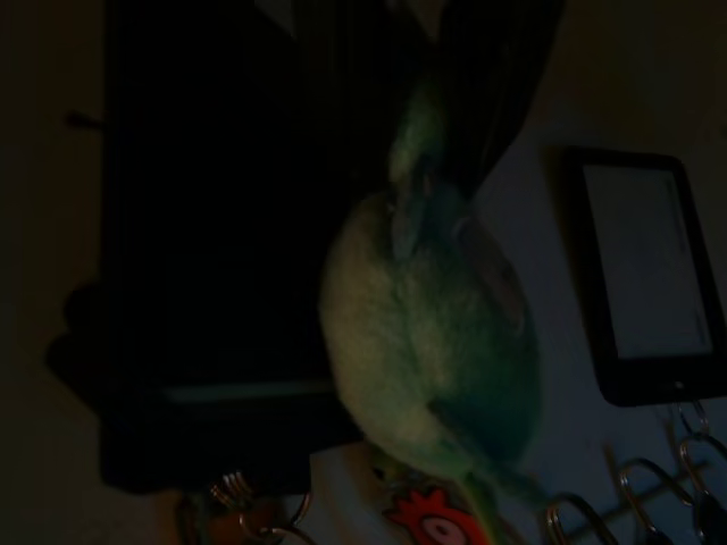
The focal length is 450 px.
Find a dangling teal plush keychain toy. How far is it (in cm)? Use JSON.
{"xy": [429, 332], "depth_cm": 6.4}
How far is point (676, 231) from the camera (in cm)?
19.3
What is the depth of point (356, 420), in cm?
7.0
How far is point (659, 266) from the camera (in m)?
0.186
